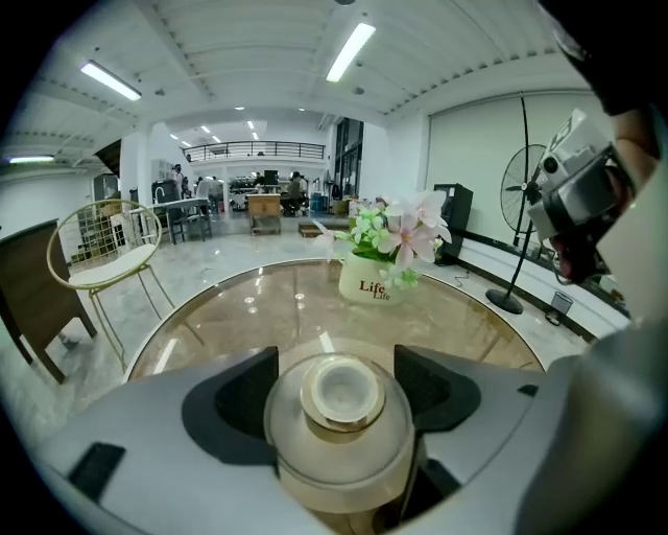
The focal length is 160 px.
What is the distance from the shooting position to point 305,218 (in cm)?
347.9

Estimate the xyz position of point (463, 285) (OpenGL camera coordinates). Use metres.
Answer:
(1.391, -0.188, -1.451)

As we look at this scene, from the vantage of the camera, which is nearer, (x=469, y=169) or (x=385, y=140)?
(x=469, y=169)

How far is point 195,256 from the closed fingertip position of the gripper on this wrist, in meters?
2.471

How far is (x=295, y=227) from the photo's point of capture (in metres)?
3.415

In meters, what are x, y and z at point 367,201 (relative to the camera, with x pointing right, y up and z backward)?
(0.789, 1.695, -3.755)

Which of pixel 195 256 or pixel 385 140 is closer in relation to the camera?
pixel 195 256

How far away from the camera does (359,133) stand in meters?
4.692

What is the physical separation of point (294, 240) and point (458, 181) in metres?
2.944

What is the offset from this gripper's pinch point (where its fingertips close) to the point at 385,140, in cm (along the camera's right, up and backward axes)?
(120.3, 321.3, -307.2)

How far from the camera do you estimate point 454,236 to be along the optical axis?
1.893m

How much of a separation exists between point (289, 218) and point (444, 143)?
3.401 metres

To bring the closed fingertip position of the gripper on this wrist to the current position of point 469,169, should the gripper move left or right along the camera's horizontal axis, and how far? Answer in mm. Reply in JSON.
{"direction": "right", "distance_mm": 2063}

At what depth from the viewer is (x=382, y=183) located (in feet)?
11.883

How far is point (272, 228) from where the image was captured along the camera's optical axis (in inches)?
121.76

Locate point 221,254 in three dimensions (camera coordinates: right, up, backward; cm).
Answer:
(-150.8, 18.6, -181.4)

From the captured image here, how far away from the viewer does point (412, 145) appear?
2.503 metres

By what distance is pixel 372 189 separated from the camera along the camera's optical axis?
407.6cm

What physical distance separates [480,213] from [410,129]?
7.225 ft

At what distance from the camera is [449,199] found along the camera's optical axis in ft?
5.584

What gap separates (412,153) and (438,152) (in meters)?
0.526

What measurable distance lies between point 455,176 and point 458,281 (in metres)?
1.866

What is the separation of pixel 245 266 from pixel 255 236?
157.8cm
